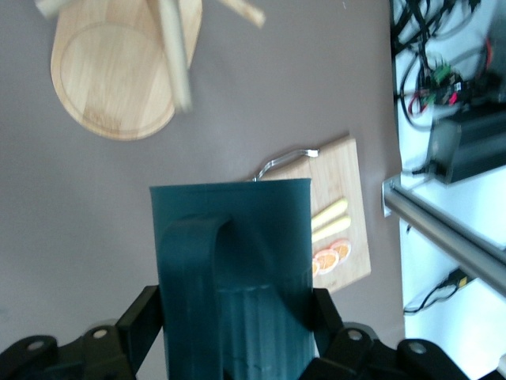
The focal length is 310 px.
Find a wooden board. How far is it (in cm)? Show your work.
Position in the image: (109, 73)
Opposite edges: (52, 78), (165, 60)
Apparent span = √((165 − 52)² + (78 − 60)²) = 114 px
Real span ≈ 12.1 cm
Distance = focal length × real span / apparent span = 310 × 12.1 / 114 = 32.9 cm
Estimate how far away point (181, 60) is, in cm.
35.8
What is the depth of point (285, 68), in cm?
41.1
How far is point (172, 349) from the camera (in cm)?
10.7
